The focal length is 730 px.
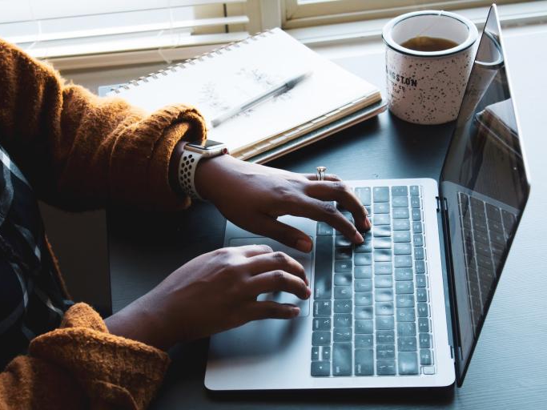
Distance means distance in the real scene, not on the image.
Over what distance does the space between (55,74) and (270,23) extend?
0.48 metres

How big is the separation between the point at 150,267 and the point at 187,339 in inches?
5.0

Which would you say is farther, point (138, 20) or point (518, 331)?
point (138, 20)

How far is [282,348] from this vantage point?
68 centimetres

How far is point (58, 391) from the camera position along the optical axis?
642 mm

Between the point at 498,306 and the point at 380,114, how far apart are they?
1.14ft

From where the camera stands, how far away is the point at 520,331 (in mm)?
690

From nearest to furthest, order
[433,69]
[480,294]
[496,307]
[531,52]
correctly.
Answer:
[480,294] < [496,307] < [433,69] < [531,52]

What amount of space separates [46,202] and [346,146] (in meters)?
0.41

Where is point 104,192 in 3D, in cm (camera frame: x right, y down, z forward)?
(-21, -2, 90)

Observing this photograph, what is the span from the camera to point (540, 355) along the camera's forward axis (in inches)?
26.2

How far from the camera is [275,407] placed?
641 millimetres

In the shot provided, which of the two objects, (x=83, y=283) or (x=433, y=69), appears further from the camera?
(x=83, y=283)

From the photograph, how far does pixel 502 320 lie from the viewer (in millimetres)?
703

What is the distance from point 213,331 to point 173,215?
8.6 inches

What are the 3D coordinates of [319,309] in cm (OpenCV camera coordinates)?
(4, 10, 72)

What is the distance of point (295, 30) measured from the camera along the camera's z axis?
1.31 meters

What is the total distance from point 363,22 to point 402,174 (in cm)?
51

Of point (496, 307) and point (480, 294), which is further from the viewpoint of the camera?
point (496, 307)

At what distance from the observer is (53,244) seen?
1.38m

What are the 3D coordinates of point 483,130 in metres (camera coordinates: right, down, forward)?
(0.20, -0.07, 0.69)

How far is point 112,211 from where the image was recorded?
35.1 inches

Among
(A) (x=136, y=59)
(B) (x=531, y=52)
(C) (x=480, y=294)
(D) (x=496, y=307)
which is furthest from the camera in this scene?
(A) (x=136, y=59)
